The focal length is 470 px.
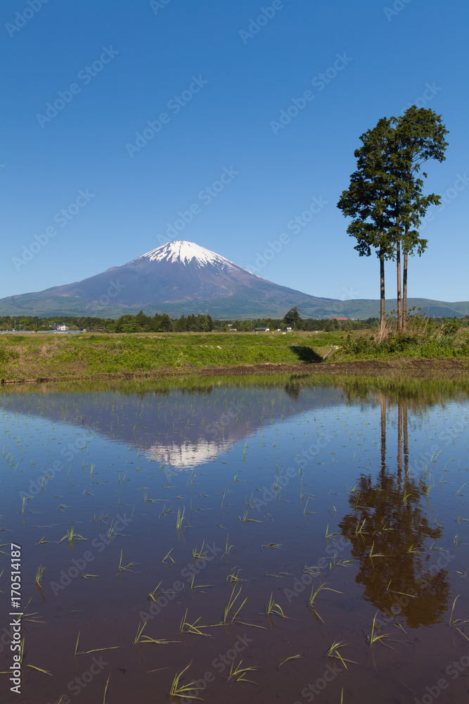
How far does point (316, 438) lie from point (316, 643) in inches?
373

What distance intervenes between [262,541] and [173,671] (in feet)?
9.74

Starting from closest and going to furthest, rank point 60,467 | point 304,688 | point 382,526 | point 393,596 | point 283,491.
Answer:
point 304,688
point 393,596
point 382,526
point 283,491
point 60,467

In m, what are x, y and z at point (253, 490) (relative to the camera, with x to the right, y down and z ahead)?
(0.40, 2.88, 9.91)

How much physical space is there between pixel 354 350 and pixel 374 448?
1089 inches

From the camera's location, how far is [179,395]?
24.7 metres

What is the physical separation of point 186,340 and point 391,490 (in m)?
38.2

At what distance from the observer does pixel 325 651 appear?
495 cm

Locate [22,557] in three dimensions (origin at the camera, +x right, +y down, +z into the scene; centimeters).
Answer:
(-316, 306, 706)

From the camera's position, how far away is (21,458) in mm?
12586

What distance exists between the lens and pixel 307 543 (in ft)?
24.1

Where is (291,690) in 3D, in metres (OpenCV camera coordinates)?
(0.54, 3.20, 4.50)

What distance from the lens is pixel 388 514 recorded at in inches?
334

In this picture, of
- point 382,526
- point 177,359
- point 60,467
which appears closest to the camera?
point 382,526

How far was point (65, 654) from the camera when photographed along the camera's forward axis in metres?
4.98

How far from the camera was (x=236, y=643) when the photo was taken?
510 centimetres

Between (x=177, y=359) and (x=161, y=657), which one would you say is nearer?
(x=161, y=657)

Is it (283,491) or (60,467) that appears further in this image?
(60,467)

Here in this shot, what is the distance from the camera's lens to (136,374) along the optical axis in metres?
33.7

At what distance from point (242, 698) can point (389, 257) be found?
37442mm

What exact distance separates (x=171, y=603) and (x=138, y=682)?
4.07 ft

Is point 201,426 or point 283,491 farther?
point 201,426

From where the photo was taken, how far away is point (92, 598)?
5988mm
